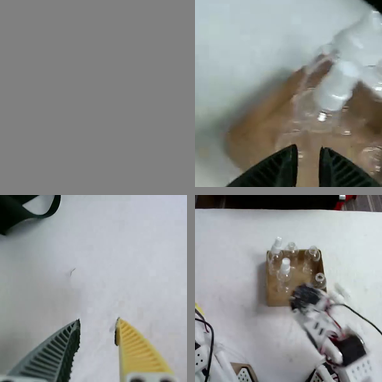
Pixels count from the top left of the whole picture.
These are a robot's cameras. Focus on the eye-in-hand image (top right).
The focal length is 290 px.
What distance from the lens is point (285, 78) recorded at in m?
0.367

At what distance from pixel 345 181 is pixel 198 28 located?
1.048ft

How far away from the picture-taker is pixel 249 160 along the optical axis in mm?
271

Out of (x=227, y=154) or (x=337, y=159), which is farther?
(x=227, y=154)

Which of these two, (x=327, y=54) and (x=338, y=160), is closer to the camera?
(x=338, y=160)

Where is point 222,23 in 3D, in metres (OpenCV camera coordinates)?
(-0.085, -0.089, 0.389)

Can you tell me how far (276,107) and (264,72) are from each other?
5.9cm

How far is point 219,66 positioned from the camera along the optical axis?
35.3 cm

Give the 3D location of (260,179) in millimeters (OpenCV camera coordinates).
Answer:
(-10, 32, 109)

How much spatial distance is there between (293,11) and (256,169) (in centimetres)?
35.9

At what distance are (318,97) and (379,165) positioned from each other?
6.14 inches

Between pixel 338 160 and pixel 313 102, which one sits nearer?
pixel 338 160

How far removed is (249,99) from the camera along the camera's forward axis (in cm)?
33.7

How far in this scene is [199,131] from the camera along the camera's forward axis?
304mm

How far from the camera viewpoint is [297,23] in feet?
1.401

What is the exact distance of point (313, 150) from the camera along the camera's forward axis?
0.321m

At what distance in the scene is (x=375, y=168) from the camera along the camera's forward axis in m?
0.324

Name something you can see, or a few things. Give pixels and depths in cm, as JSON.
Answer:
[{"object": "capped bottle", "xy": [333, 84], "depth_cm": 20.5}]
